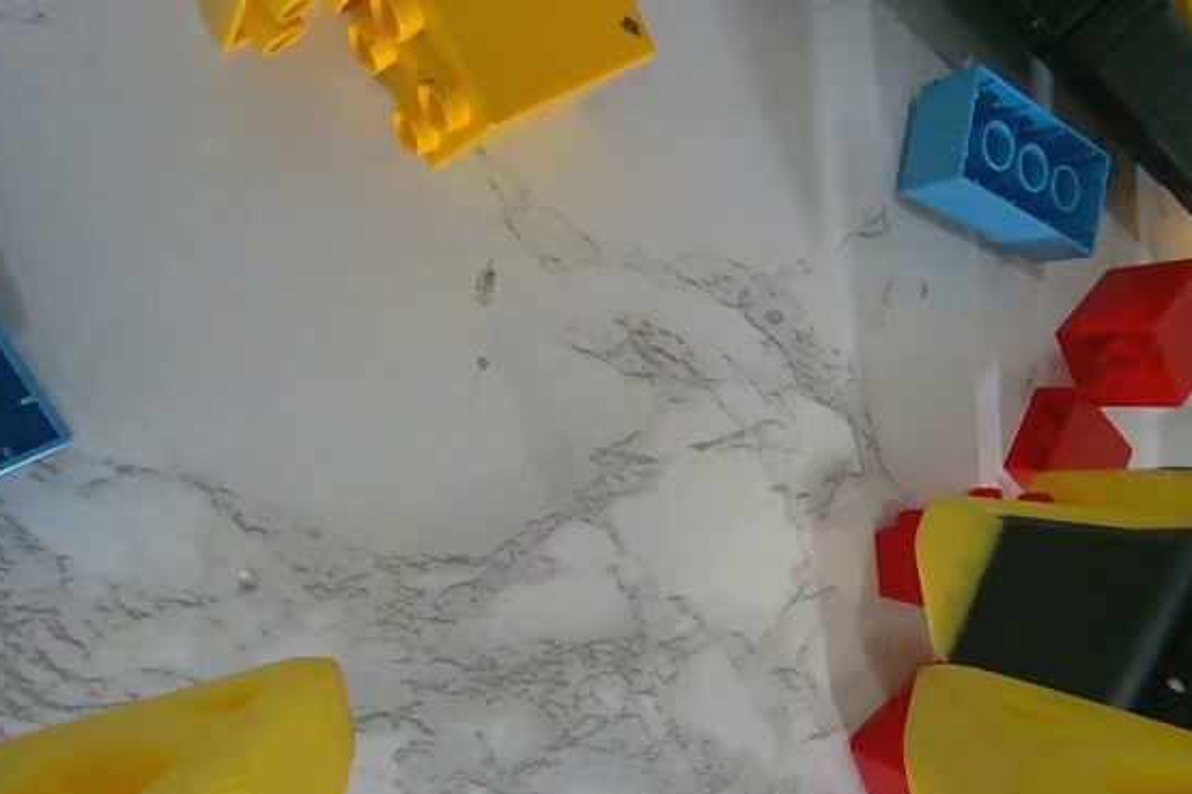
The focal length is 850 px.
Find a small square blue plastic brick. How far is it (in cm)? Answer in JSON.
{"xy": [990, 158], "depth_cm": 23.1}
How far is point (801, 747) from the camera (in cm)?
22.7
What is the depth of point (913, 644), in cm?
24.9
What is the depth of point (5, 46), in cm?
13.2
